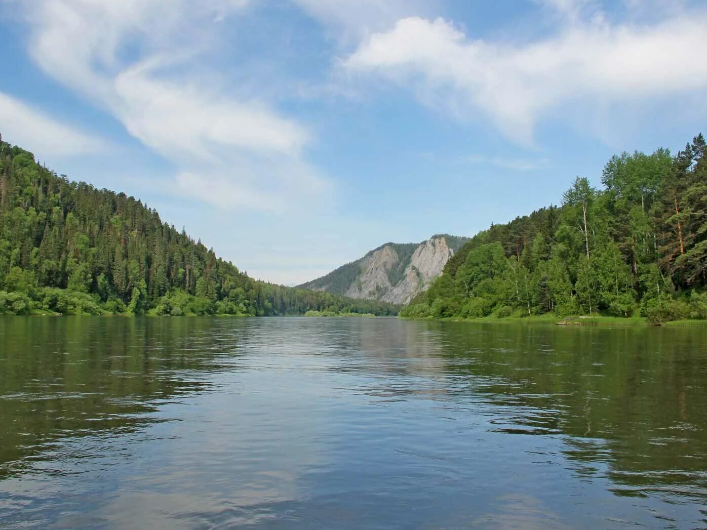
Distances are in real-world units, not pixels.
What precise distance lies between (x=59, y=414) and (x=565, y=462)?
16319 mm

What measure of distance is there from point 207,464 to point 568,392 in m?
17.2

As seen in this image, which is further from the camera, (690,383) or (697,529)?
(690,383)

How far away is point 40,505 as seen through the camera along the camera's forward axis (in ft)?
36.7

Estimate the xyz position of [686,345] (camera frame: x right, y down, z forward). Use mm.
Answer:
(30258, 7336, 51949)

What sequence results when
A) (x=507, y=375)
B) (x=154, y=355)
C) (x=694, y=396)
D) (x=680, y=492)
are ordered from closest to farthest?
(x=680, y=492) → (x=694, y=396) → (x=507, y=375) → (x=154, y=355)

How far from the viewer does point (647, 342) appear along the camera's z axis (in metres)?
56.1

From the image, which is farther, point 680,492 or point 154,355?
point 154,355

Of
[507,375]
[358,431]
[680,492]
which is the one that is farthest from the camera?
[507,375]

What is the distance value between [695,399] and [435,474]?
603 inches

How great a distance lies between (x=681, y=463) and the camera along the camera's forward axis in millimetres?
13759

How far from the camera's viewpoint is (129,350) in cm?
4949

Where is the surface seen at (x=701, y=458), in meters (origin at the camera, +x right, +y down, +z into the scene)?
(8.66, 4.82, 14.22)

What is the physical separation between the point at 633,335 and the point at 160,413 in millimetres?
63394

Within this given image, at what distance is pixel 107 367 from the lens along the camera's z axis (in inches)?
1393

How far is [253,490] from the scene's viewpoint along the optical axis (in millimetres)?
12132

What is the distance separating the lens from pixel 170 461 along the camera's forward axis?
14430 mm

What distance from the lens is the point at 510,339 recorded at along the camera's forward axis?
67.8m

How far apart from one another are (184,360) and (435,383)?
2019 cm

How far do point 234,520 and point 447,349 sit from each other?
1776 inches

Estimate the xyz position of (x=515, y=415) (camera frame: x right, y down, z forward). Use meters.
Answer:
(5.67, 5.29, 20.22)

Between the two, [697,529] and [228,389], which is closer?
[697,529]

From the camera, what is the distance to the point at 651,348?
49.5m
